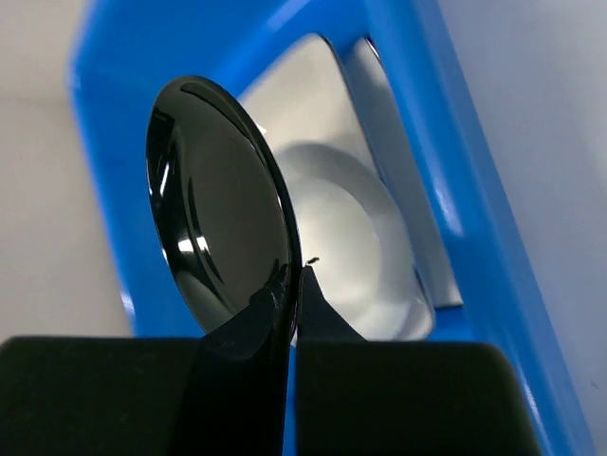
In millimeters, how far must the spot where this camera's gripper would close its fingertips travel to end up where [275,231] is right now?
38

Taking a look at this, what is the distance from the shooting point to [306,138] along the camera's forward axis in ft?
1.028

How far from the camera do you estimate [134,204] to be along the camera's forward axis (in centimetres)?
39.6

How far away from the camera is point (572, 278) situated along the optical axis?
24.1 cm

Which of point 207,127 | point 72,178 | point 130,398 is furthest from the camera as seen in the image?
point 72,178

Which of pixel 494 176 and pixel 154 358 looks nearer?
pixel 154 358

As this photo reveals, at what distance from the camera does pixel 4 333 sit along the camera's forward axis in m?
0.599

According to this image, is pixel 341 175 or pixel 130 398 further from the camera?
pixel 341 175

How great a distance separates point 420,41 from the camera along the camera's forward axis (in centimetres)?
15.2

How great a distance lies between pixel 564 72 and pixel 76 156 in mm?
801

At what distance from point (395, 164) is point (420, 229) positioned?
5.2 cm

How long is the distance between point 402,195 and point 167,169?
16.5 centimetres

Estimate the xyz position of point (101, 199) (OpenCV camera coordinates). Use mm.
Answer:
(-219, -27, 385)

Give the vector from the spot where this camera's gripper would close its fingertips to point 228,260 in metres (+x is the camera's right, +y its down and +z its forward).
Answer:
(-0.044, 0.002, 0.074)

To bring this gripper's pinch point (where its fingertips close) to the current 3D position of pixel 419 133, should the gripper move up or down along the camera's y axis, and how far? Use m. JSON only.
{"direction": "up", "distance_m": 0.058}

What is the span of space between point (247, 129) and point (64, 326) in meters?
0.683

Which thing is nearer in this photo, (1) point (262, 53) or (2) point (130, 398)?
(2) point (130, 398)

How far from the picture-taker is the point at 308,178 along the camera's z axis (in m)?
0.294

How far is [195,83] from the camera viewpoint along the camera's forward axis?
18.0 centimetres

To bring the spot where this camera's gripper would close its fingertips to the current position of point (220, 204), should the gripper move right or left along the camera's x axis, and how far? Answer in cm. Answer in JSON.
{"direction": "left", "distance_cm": 4.7}

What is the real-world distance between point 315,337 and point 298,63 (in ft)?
0.904

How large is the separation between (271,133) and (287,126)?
0.072ft

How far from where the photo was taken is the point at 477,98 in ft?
0.861

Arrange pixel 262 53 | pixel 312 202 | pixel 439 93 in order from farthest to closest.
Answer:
pixel 262 53, pixel 312 202, pixel 439 93

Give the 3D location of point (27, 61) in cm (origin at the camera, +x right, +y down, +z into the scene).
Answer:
(-44.4, -25.5, 57.4)

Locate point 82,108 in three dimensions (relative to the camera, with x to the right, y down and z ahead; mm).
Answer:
(-244, -123, 390)

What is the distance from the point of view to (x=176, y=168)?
230 mm
